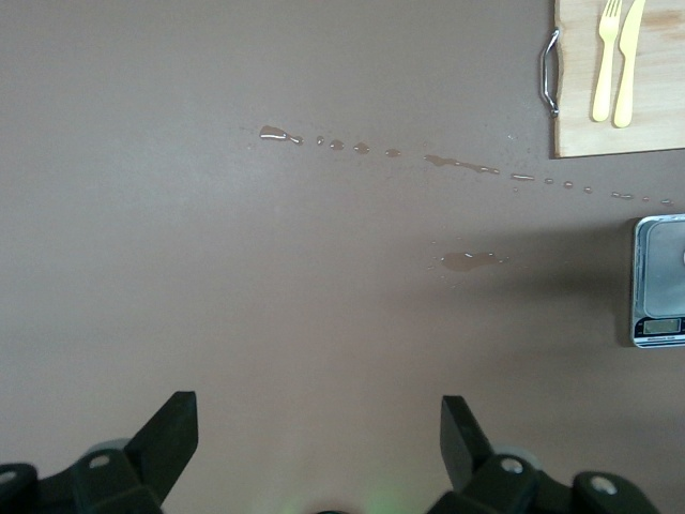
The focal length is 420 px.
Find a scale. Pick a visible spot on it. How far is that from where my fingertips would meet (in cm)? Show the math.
Where the fingertips would meet: pixel (319, 418), depth ≈ 16.4 cm
Scale: pixel (657, 299), depth ≈ 60.6 cm
Ahead = object depth - fingertip depth = 60.6 - 16.4 = 44.2 cm
Right of the fingertips ≈ 47.0 cm
Down from the fingertips ≈ -0.7 cm
Total distance = sqrt(ahead^2 + right^2 + down^2) = sqrt(44.2^2 + 47.0^2 + (-0.7)^2) = 64.5 cm
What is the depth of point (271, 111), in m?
0.602
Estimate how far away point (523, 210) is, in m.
0.621
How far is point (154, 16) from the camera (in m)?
0.581
